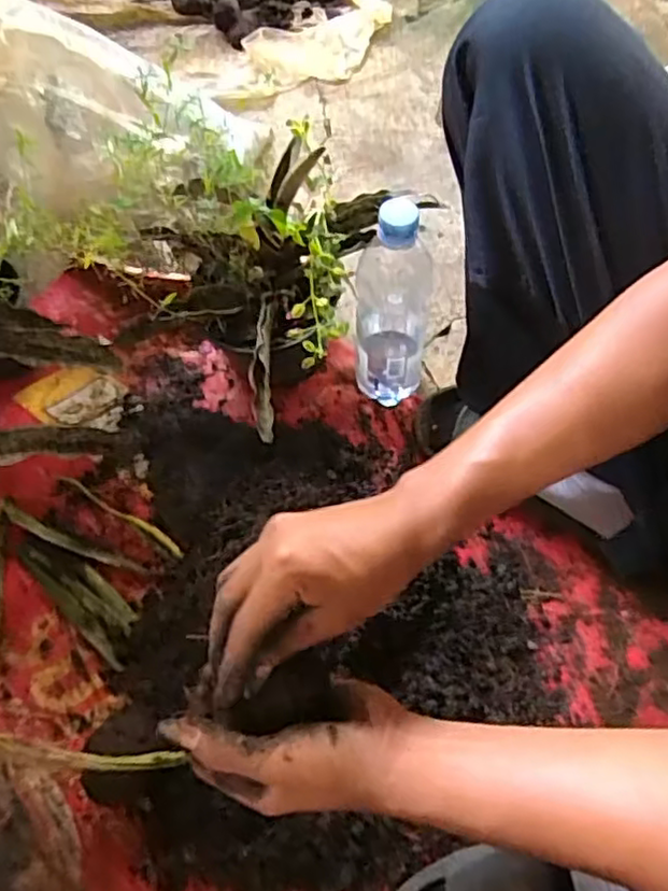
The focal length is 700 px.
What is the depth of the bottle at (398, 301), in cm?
64.1
